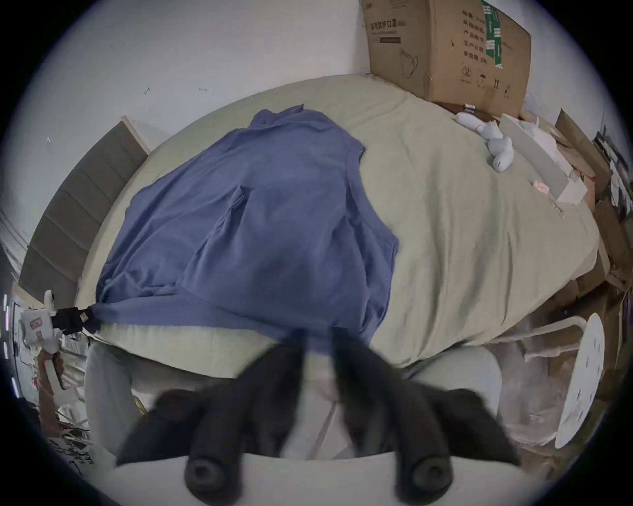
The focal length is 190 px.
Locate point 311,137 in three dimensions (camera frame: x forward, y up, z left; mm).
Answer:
(307, 216, 9)

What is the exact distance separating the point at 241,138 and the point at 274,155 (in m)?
0.13

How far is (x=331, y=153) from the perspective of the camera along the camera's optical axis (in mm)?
272

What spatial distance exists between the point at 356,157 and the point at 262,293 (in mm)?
235

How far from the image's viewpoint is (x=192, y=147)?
48.7cm

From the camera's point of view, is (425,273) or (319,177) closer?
(425,273)

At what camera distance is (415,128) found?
29.8 cm

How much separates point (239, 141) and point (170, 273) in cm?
30.8

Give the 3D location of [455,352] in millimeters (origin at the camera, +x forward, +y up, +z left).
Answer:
(135, -99, -138)

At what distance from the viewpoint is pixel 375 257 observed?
17.5 cm

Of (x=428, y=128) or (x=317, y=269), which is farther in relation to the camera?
(x=428, y=128)

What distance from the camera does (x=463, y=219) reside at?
7.28 inches

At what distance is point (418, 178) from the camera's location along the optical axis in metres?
0.23

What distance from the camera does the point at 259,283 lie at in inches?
6.87

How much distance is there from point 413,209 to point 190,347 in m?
0.31

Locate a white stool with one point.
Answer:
(582, 377)

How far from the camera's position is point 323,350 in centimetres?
13.9

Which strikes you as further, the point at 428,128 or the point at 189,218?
the point at 428,128
